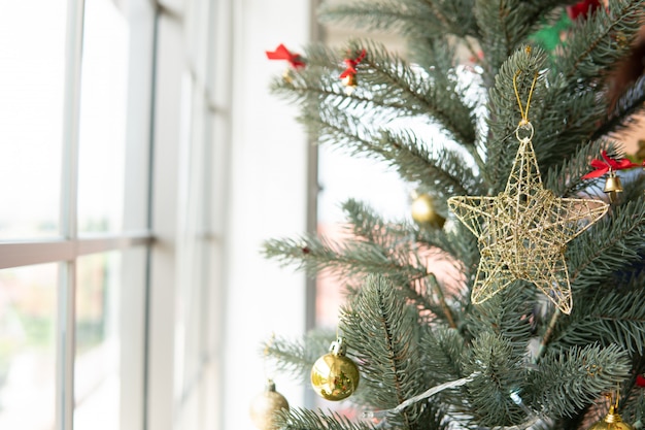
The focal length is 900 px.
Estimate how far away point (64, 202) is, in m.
0.796
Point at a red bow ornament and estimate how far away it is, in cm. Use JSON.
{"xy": [608, 165], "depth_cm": 69.6}
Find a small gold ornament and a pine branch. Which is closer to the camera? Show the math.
Small gold ornament: pixel (335, 373), depth ≈ 71.0 cm
Pine branch: pixel (377, 94), depth ≈ 81.1 cm
Comparison: 71.0 < 81.1
Closer: small gold ornament
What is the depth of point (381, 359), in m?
0.682
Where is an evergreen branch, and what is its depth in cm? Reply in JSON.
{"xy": [343, 258], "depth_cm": 81.3}
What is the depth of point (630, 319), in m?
0.723
